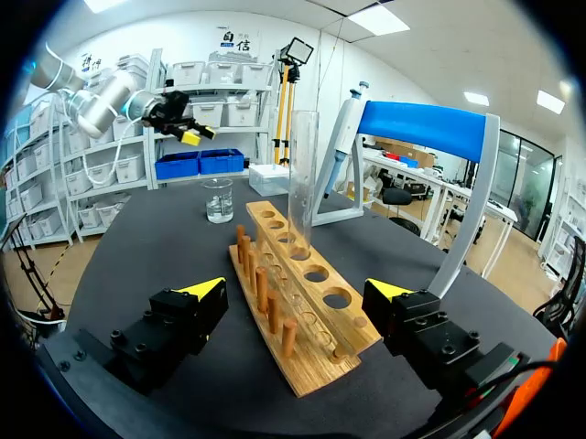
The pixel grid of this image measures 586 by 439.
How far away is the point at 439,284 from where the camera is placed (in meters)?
0.17

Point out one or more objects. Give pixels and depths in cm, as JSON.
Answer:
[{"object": "blue-topped stand", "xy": [430, 128], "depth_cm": 19.6}, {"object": "wooden rack", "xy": [293, 303], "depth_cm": 20.4}, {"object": "test tube", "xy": [302, 183], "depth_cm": 15.2}, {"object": "pipette", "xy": [341, 151], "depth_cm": 31.1}]

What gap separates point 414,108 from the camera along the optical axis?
0.706 feet

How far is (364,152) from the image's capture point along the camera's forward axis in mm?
2106

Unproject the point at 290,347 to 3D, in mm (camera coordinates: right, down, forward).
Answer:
(-5, 113, 136)

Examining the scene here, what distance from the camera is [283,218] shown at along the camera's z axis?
0.797 ft

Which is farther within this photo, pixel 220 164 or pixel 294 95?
pixel 294 95

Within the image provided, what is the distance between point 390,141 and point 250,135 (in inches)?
90.64

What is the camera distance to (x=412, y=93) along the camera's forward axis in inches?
124.62

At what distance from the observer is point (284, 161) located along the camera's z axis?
79.45 inches

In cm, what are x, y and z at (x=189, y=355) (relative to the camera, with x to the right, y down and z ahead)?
(-11.0, 14.6, 13.6)

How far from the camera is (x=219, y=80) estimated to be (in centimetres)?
134.3

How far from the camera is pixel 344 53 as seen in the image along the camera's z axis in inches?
86.21

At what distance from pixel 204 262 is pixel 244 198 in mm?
280

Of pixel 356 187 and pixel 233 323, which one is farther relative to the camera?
pixel 356 187

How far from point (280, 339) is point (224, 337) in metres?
0.06

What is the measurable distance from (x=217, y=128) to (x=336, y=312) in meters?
1.73
